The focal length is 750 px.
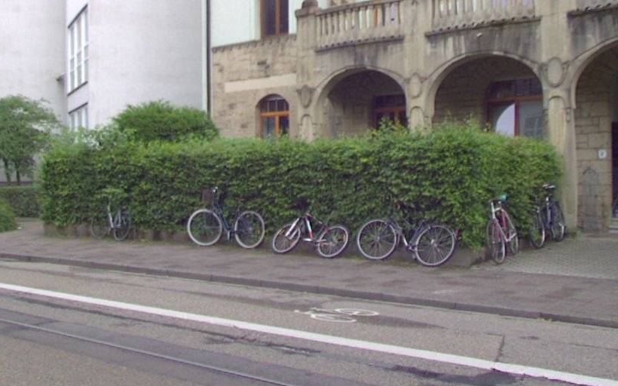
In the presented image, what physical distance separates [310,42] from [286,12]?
11.1 ft

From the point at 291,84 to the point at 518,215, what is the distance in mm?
9785

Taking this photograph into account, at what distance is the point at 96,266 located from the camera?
43.0 ft

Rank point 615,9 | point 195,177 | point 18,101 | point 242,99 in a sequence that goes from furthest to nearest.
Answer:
point 18,101 → point 242,99 → point 195,177 → point 615,9

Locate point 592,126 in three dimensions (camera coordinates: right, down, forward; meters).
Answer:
(5.85, -1.36, 15.92)

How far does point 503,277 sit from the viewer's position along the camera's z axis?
10.7 m

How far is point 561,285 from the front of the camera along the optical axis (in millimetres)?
9986

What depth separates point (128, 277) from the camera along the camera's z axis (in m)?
12.0

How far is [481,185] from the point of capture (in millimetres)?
11739

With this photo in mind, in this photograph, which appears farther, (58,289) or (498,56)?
(498,56)

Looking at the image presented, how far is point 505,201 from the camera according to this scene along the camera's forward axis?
1229 centimetres

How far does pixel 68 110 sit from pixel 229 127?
12319 millimetres

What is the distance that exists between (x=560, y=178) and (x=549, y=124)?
2306mm

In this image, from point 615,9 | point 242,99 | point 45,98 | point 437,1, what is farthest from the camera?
point 45,98

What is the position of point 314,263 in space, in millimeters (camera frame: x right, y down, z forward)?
(76, 1113, 12317)

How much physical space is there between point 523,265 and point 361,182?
2895 mm

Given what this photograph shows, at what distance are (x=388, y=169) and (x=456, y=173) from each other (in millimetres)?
1250

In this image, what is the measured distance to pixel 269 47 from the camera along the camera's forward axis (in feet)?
71.8

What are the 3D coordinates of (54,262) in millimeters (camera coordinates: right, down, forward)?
(-4757, 1261, 13852)

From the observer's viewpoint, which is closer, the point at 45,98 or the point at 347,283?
the point at 347,283

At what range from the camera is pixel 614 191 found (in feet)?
52.3

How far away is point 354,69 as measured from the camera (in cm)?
1760

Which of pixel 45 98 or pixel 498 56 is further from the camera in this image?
pixel 45 98
